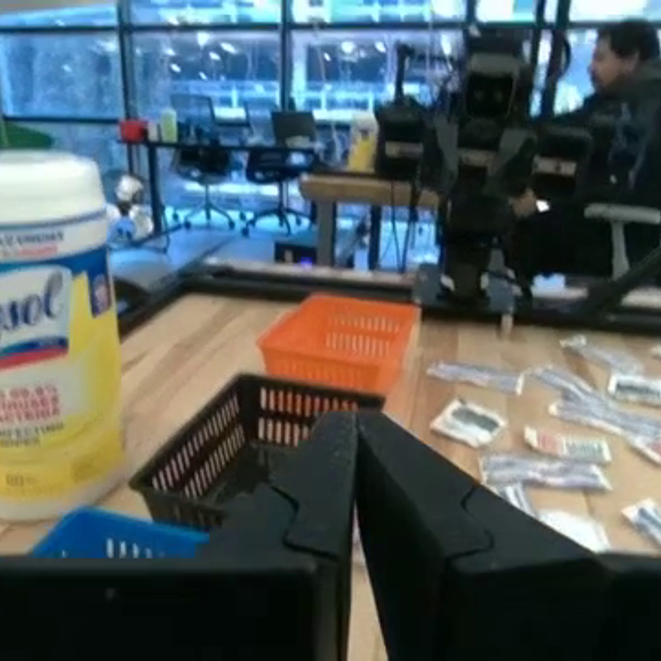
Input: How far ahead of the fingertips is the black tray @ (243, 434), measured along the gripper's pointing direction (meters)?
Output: 0.305 m
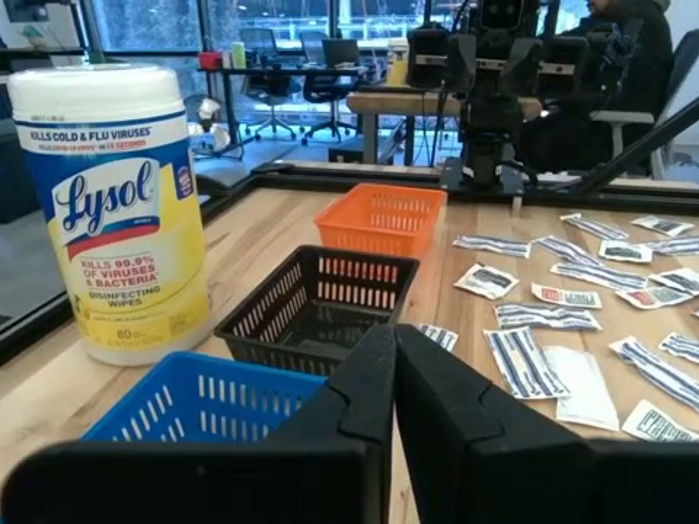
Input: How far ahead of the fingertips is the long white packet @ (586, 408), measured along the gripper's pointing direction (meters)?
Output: 0.179 m
